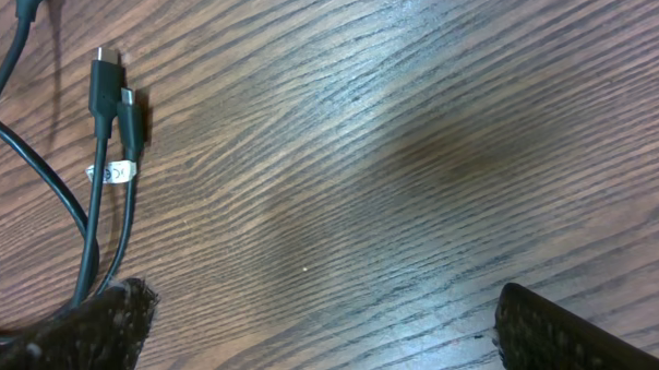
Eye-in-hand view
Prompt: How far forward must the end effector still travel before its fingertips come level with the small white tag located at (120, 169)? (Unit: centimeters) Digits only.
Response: 8.4

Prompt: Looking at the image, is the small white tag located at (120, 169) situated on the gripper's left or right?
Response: left

